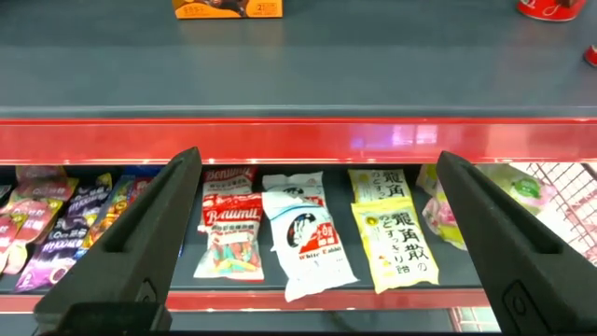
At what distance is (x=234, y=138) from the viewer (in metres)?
0.249

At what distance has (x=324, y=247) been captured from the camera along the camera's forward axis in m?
0.550

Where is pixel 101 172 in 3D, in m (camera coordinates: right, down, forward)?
(-0.467, -0.003, 0.715)

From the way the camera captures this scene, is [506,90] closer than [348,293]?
Yes

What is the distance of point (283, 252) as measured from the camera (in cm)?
56.6

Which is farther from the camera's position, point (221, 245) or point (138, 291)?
point (221, 245)

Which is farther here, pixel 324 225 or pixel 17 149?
pixel 324 225

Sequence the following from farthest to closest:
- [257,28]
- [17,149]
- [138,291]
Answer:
[257,28], [17,149], [138,291]

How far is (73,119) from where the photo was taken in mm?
246

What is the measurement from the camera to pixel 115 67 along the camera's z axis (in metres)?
0.295

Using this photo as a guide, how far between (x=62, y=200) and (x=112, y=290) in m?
0.775

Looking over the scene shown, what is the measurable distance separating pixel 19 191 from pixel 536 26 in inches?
39.81

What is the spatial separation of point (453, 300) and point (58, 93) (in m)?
0.660

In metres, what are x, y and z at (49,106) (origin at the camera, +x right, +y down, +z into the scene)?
(-0.205, -0.055, 0.247)

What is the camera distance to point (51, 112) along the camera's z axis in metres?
0.245

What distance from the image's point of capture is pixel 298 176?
2.230 ft

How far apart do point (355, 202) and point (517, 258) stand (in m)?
0.577

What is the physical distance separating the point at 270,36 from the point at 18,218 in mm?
685

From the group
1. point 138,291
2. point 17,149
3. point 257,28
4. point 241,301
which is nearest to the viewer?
point 138,291

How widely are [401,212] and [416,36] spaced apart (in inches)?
14.90

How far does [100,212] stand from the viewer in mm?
606

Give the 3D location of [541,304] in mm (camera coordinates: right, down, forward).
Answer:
(58, 31, 72)

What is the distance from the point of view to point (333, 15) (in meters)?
0.387
